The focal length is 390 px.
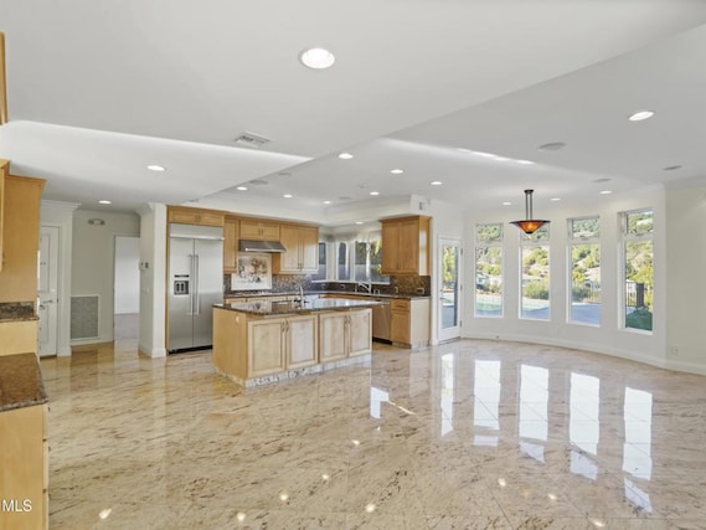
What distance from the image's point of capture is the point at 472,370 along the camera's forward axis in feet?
18.0

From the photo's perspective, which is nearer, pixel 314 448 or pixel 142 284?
pixel 314 448

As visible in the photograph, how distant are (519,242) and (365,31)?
6902 millimetres

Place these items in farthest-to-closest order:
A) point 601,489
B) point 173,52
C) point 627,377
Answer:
point 627,377 → point 601,489 → point 173,52

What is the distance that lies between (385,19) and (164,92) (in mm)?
1396

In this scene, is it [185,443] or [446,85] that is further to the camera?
[185,443]

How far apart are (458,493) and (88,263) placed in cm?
708

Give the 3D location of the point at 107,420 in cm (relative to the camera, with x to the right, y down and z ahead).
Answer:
(-228, 143, 350)

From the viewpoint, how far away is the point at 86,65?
192 cm

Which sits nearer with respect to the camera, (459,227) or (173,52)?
(173,52)

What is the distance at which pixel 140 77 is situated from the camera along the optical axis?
2.06m

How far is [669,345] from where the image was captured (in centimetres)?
581

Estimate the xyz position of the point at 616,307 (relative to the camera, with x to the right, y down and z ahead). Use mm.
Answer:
(4374, 703, 6590)

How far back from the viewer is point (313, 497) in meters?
2.41

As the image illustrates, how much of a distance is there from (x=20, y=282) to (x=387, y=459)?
4473 millimetres

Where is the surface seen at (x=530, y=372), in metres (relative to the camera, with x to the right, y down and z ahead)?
(2.44, 1.49, 5.40)

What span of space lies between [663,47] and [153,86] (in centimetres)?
288

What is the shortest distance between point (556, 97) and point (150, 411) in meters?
4.43

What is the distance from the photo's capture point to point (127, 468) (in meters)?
2.67

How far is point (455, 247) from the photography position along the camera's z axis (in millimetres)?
7810

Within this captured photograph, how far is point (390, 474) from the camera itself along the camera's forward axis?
2682mm

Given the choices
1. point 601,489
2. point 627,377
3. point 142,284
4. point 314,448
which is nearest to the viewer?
point 601,489

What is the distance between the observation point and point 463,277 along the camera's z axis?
8041mm
